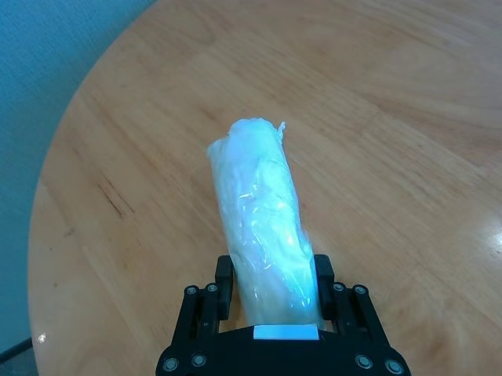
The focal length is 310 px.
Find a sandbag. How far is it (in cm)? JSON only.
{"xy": [263, 227], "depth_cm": 16.0}
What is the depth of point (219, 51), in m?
0.287
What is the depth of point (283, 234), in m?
0.158
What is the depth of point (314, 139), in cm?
22.6
